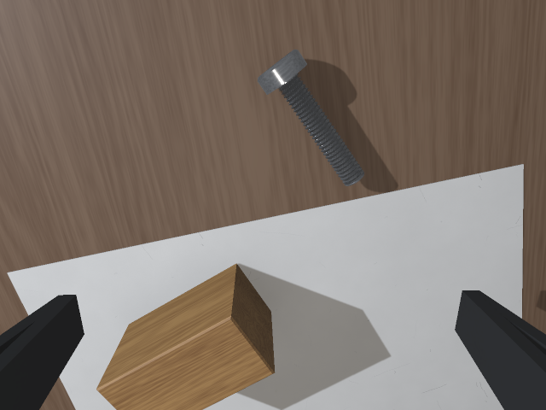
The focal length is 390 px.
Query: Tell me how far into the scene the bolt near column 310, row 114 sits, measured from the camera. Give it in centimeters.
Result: 23.8 centimeters.
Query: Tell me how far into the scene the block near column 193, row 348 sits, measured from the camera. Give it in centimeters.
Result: 23.4 centimeters.
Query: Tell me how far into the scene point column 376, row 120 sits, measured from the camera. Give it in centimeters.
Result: 26.2 centimeters.
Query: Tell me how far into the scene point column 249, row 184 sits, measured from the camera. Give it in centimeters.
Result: 27.3 centimeters.
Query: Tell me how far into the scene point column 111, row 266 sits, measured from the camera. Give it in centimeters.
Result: 28.9 centimeters.
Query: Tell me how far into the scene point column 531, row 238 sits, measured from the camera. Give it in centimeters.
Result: 29.6 centimeters.
